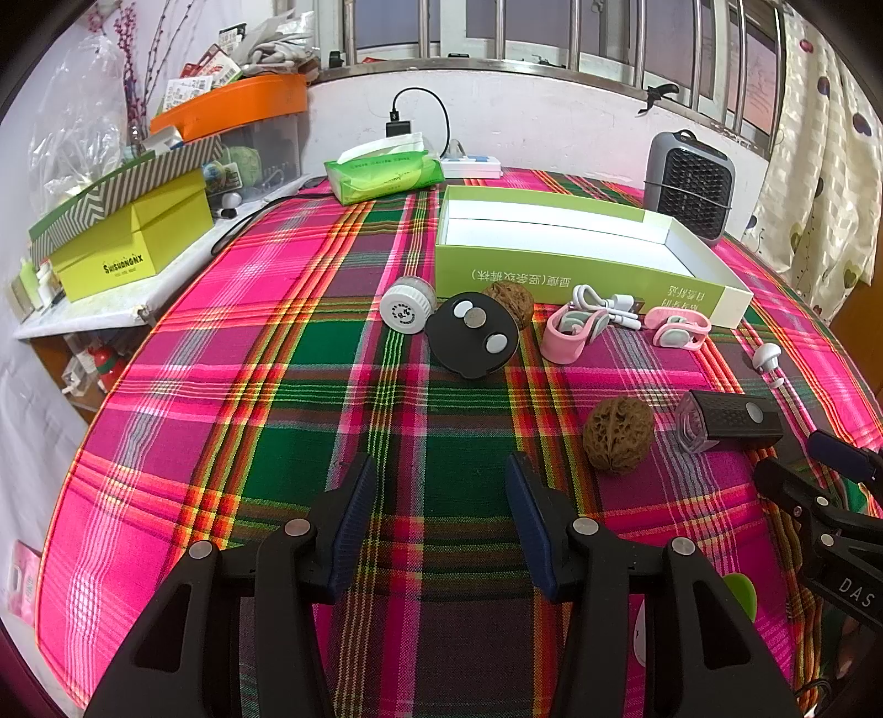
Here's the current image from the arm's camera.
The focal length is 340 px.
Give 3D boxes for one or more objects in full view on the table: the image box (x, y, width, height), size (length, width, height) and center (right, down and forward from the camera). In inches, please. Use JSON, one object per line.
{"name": "brown walnut", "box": [583, 396, 71, 78], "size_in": [1.0, 0.9, 1.1], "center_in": [2.6, 1.2, 4.6]}

